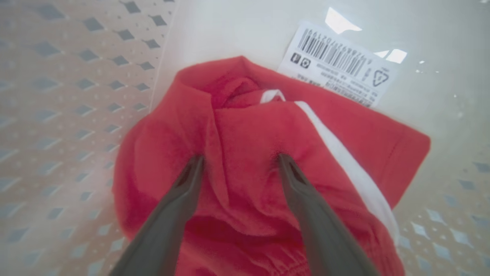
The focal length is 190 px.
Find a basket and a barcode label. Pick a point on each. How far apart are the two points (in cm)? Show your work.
Basket: pixel (77, 77), depth ~ 9.3 cm
Barcode label: pixel (337, 61), depth ~ 14.1 cm
Gap in the image plane ~ 16.0 cm
Depth gap = 14.1 - 9.3 = 4.8 cm
Straight-line distance = sqrt(gap in the image plane**2 + depth gap**2) = sqrt(16.0**2 + 4.8**2) = 16.7 cm
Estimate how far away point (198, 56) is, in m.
0.144
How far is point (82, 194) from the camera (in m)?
0.118
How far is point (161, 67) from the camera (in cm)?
14.2
